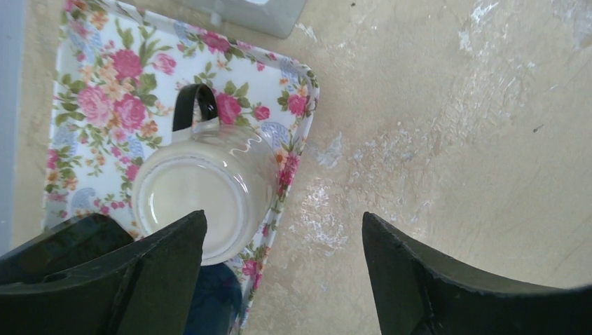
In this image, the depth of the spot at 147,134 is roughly 27 cm.
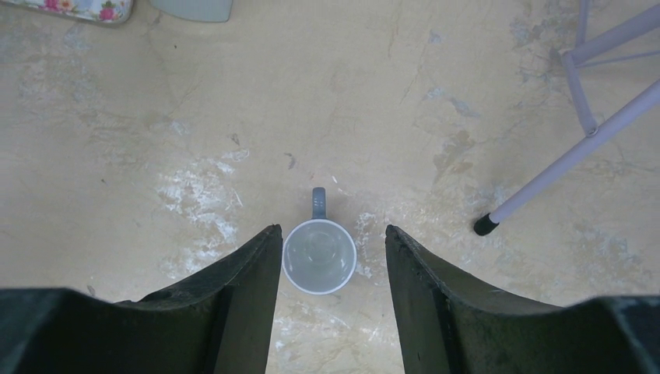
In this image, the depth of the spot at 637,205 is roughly 42 cm.
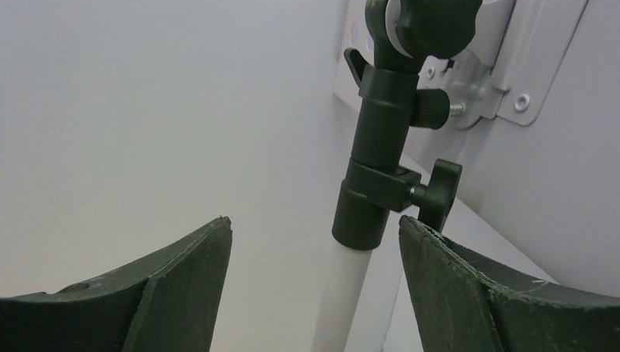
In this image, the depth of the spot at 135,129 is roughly 34 cm.
